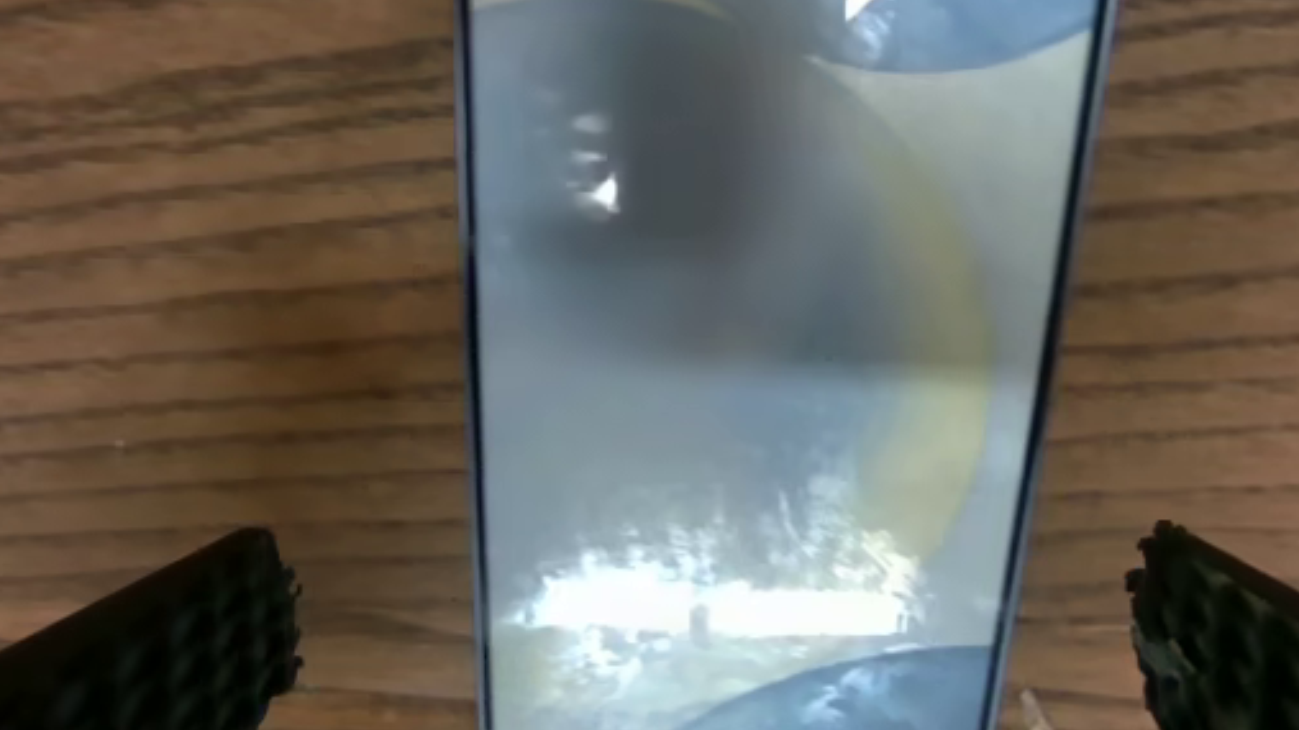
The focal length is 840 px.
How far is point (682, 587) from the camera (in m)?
0.118
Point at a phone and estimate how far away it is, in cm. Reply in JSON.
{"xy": [782, 49], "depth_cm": 9.9}
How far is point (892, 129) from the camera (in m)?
0.102
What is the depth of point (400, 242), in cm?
11.2
